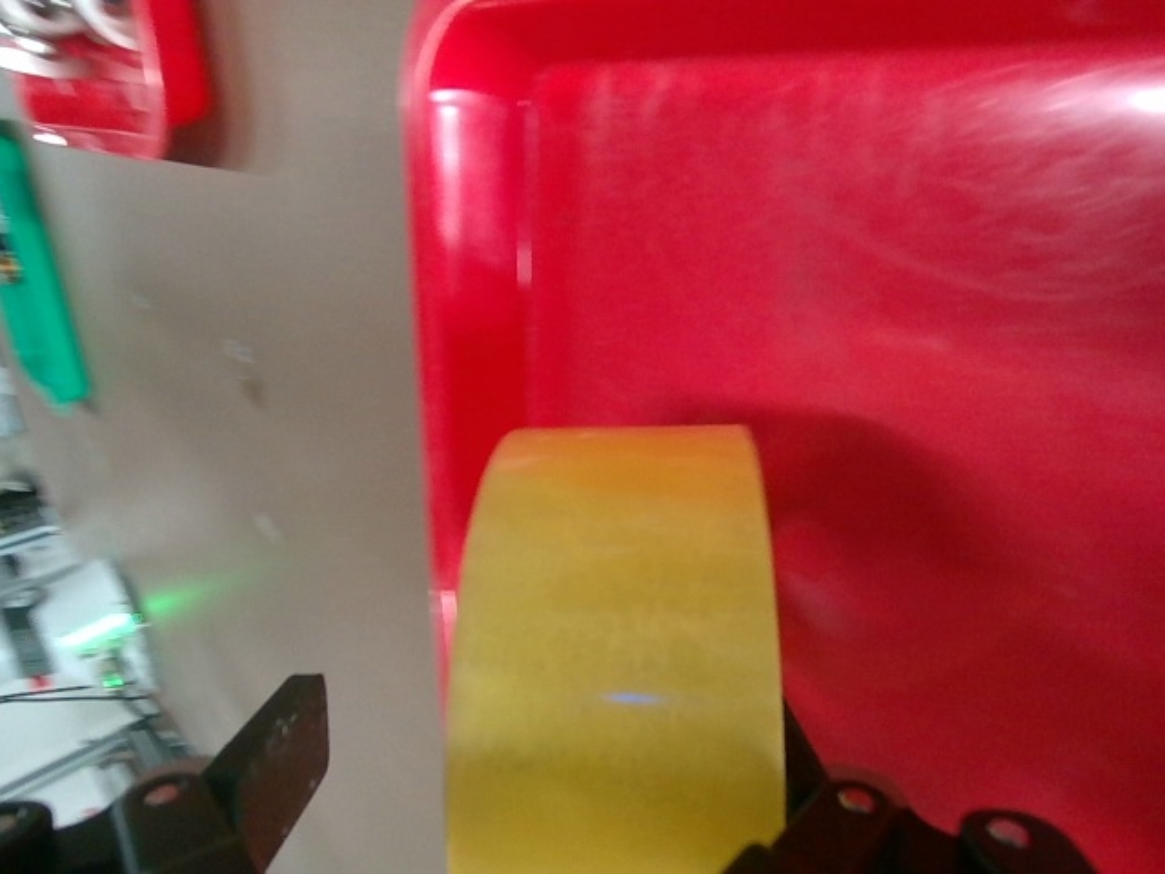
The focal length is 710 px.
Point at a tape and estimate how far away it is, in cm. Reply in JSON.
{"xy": [619, 638], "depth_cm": 11.9}
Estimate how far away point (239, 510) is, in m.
0.536
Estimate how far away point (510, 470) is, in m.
0.151
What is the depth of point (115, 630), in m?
1.025
